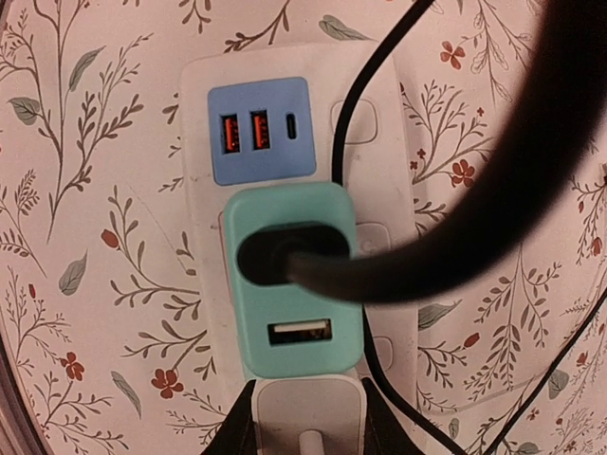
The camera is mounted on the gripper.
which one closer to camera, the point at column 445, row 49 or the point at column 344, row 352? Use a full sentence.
In this photo, of the point at column 445, row 49 and the point at column 344, row 352, the one closer to the camera is the point at column 344, row 352.
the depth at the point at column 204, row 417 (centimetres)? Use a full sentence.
From where the picture was taken, the point at column 204, row 417 is about 14.5 cm away.
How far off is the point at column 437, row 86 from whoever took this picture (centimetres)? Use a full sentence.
Relative to the camera, the point at column 437, row 86 sits at a depth of 13.0 cm.
